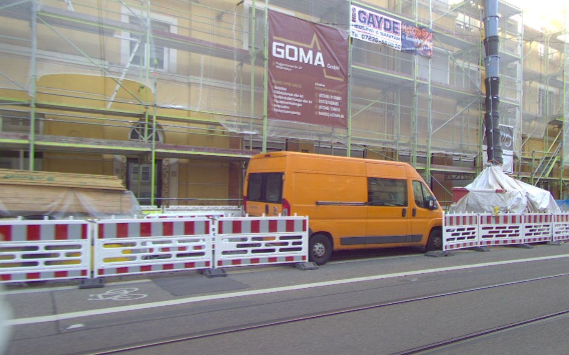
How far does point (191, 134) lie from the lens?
40.4 ft

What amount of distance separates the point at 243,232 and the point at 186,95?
5.84 m

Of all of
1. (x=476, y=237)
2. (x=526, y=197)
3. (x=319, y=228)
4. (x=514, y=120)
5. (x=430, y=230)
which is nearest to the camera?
(x=319, y=228)

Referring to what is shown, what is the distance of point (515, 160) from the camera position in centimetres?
1864

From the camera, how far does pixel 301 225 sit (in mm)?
8808

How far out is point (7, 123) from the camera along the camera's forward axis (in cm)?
1033

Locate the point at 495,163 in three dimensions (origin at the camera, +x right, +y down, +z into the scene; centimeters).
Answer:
(782, -48, 1553)

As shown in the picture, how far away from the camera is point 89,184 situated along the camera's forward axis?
747 cm

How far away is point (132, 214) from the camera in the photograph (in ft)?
31.0

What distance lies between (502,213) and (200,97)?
10.0 meters

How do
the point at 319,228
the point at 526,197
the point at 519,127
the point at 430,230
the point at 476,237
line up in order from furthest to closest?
the point at 519,127 > the point at 526,197 > the point at 476,237 > the point at 430,230 > the point at 319,228

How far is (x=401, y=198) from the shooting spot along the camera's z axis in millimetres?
10868

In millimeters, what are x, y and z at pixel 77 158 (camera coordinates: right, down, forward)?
(-5424, -476, 10632)

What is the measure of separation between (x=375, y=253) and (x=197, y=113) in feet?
21.3

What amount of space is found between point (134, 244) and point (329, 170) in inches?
190

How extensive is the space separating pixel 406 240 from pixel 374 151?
483 cm

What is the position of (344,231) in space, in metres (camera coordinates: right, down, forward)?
(1.37, 1.21, 9.53)

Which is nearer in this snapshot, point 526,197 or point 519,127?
point 526,197

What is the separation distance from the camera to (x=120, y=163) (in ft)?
37.5

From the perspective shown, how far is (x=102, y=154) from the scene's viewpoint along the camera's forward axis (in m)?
11.1

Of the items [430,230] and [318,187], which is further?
[430,230]

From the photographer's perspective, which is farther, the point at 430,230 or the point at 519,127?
the point at 519,127

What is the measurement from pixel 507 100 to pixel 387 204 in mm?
11290
